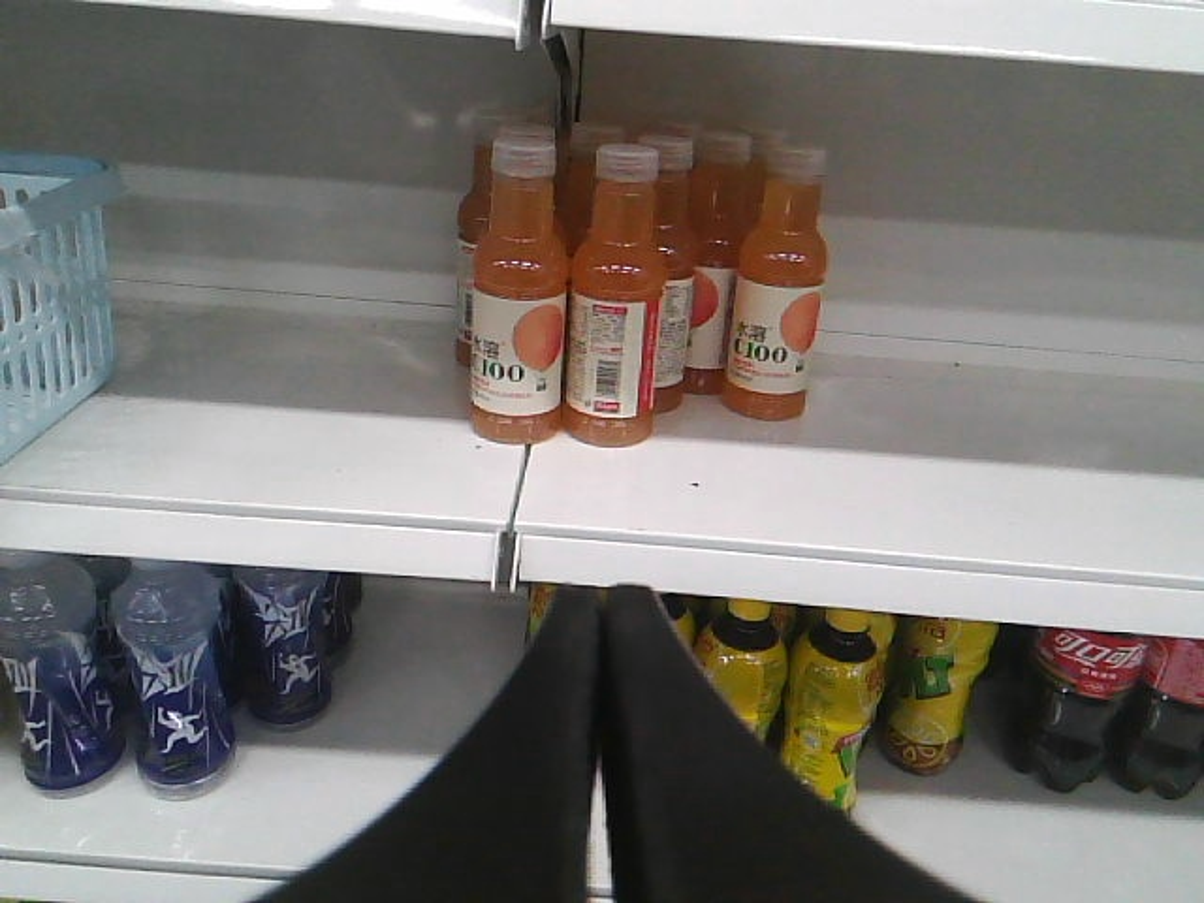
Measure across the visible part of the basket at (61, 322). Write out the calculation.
Actual size ≈ 17.8 cm
Edges: (61, 157), (61, 416)
Size in the image = 416 − 157 = 259 px
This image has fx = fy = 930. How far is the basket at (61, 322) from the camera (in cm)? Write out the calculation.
Distance = focal length × actual size ÷ size in the image = 930 × 17.8 ÷ 259 = 63.9 cm
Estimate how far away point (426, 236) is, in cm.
81.8
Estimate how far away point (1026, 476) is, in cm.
64.4
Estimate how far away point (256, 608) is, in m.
0.727
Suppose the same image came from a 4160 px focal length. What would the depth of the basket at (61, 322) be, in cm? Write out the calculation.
Distance = focal length × actual size ÷ size in the image = 4160 × 17.8 ÷ 259 = 285.9 cm
